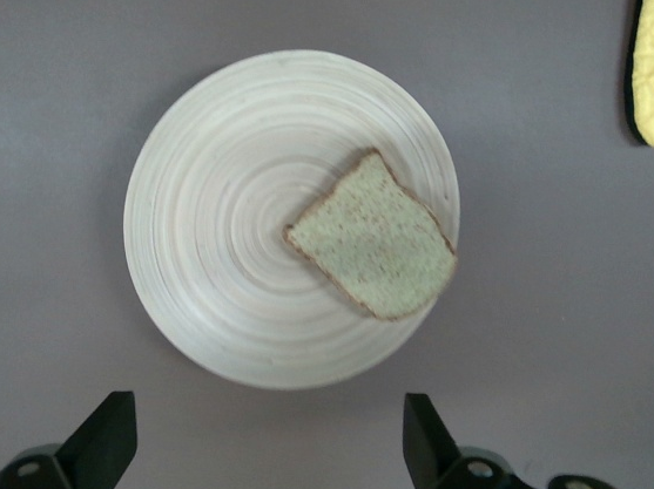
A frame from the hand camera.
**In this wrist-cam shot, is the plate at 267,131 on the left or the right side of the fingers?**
For the plate at 267,131, it's left.

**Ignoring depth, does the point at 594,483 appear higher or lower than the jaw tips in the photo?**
In the photo, the point at 594,483 appears lower than the jaw tips.

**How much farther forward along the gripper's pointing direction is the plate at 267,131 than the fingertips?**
I'd say 0.247 meters.

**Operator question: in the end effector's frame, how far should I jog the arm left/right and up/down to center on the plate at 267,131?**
It's 0.018 meters left and 0.143 meters up in the gripper's frame.

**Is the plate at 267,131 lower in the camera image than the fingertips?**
No.

